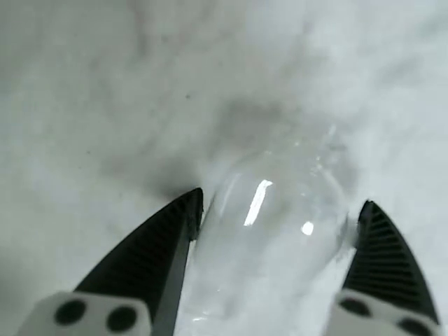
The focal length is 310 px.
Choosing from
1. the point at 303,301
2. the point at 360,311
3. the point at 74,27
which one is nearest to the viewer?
the point at 360,311

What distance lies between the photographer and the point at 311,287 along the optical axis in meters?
0.16

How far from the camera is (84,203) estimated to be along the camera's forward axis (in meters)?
0.14

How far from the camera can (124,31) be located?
0.12 metres

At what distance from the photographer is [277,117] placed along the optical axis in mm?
134

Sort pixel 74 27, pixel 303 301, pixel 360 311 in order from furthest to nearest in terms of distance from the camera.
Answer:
pixel 303 301 > pixel 74 27 > pixel 360 311

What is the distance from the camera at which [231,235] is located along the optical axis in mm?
145

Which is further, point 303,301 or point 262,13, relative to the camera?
point 303,301

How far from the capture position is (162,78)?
12.6 cm

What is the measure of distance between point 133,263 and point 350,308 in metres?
0.06

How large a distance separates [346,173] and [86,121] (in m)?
0.11

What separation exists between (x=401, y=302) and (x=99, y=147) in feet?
0.39

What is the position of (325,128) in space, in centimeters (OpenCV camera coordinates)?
(4.1, -1.7, 13.6)

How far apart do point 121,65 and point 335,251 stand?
0.13m

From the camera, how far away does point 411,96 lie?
0.13 meters

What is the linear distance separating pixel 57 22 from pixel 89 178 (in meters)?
0.06

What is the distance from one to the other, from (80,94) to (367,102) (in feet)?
0.39

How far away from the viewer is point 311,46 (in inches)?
4.94

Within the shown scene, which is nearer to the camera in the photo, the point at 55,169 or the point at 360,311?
the point at 360,311

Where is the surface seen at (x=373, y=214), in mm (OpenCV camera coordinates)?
(56, 18, 123)

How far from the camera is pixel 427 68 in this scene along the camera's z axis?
131 mm

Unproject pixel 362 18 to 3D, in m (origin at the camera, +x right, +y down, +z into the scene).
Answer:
(0.051, -0.058, 0.123)

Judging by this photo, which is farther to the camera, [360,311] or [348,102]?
[348,102]
